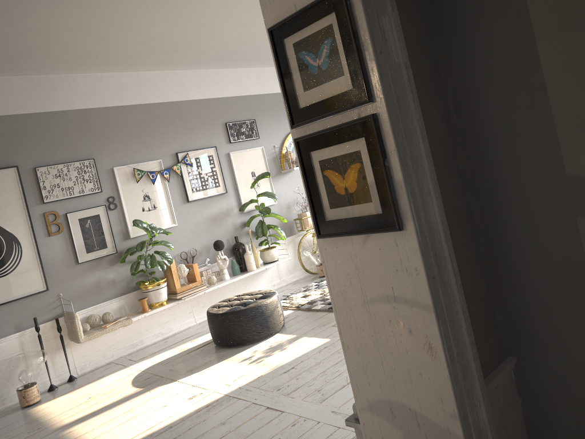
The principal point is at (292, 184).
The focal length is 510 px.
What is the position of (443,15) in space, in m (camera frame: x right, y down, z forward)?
(0.53, -0.59, 1.77)

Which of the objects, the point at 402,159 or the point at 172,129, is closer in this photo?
the point at 402,159

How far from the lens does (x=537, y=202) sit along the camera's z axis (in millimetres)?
1654

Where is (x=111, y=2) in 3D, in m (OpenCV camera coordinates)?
(-1.37, -1.37, 3.81)

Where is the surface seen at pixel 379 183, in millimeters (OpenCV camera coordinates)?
(264, -4, 1540)

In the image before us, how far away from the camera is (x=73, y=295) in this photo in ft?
16.5

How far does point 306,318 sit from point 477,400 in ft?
11.7

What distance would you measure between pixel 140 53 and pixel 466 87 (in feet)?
13.8

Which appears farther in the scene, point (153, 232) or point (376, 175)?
point (153, 232)

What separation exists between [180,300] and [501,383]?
422 centimetres

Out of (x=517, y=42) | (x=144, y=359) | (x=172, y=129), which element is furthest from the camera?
(x=172, y=129)

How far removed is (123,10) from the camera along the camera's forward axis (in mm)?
4000

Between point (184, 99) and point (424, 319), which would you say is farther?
point (184, 99)

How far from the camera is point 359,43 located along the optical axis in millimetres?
1504

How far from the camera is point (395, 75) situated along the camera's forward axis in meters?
1.53

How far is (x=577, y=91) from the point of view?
151 centimetres

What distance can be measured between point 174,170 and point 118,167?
2.20 ft

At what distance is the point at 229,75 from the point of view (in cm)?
675

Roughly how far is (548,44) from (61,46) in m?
4.13

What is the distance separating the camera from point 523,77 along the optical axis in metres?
1.61

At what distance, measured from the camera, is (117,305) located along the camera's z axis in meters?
5.31

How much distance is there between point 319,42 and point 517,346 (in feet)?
4.16

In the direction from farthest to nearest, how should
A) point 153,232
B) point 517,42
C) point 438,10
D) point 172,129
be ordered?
point 172,129 > point 153,232 > point 438,10 > point 517,42
